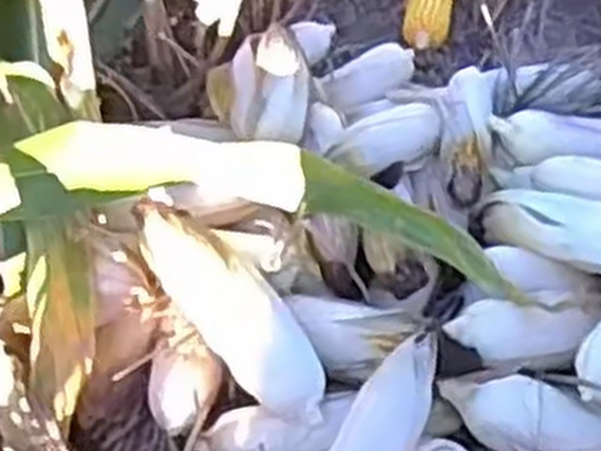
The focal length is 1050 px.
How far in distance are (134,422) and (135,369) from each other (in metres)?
0.05

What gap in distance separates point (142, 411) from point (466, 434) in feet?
0.95

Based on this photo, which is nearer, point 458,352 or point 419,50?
point 458,352

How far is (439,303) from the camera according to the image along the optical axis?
100.3 cm

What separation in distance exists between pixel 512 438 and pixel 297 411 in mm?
178

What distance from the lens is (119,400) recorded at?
97.5cm

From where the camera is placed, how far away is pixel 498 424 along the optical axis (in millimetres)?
881

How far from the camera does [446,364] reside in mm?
890

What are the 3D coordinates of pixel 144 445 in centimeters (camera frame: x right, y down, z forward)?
(-13.3, 18.9, 94.2)

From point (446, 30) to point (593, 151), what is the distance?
11.70 inches

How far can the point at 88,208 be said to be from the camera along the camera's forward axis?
961mm

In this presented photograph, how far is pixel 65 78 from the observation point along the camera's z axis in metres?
0.98

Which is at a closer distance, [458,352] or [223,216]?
[458,352]

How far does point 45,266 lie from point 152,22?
14.10 inches

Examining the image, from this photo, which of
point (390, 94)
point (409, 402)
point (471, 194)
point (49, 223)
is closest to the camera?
point (409, 402)

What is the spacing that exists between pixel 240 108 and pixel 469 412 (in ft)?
1.23

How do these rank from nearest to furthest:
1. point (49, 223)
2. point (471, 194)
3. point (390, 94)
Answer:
point (49, 223), point (471, 194), point (390, 94)

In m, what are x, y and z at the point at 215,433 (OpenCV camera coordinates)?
(-0.069, 0.171, 0.900)

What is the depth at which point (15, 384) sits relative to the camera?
0.82 metres

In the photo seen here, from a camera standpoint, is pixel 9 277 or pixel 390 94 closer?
pixel 9 277

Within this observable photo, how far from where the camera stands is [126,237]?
97.0 centimetres

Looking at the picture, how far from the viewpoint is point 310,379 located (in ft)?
2.93

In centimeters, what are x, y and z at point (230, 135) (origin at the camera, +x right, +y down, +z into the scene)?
(-7.2, -9.2, 108.5)
